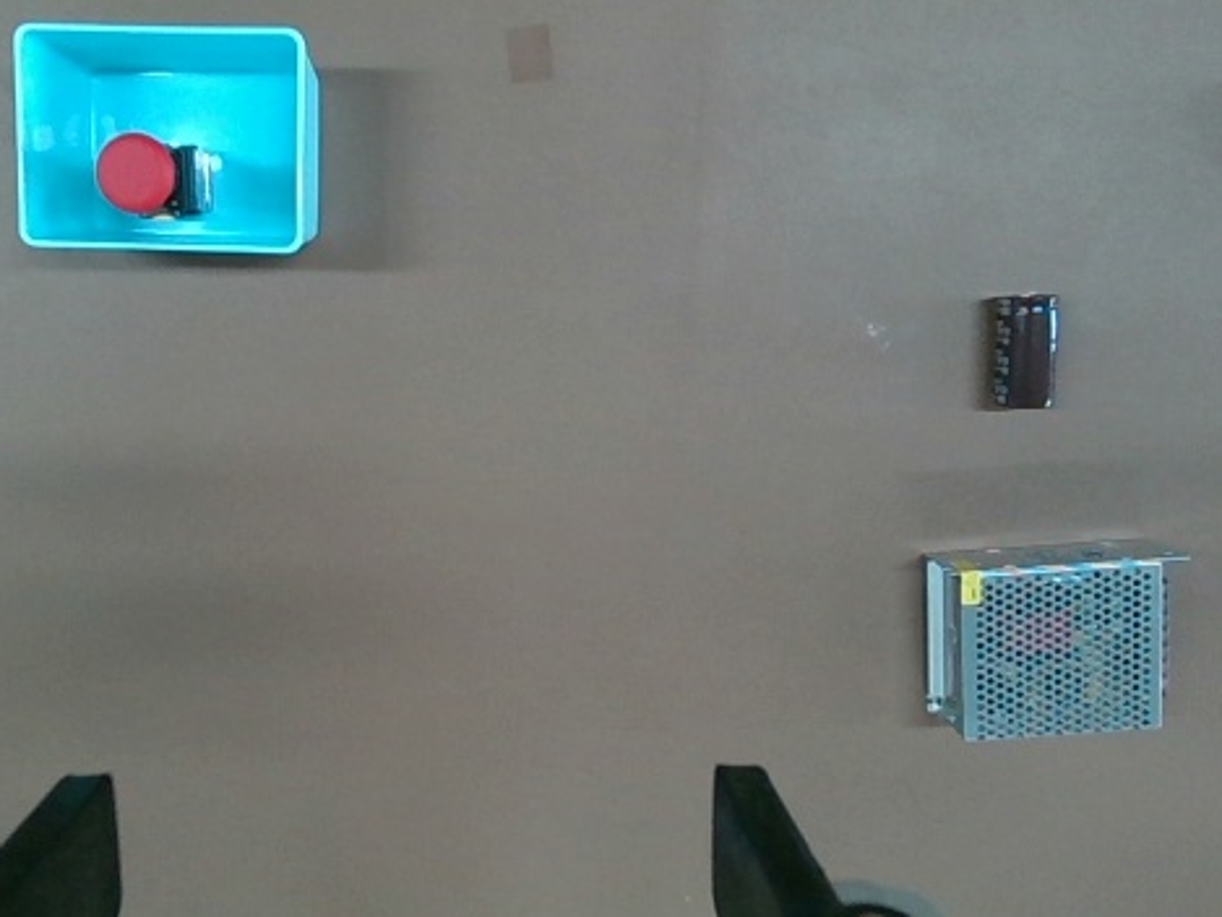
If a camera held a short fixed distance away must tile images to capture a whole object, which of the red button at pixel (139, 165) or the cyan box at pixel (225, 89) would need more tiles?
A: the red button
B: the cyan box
B: the cyan box

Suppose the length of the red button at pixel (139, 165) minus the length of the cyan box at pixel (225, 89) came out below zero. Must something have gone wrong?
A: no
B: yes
A: no

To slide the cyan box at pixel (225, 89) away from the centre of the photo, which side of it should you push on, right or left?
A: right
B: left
A: right

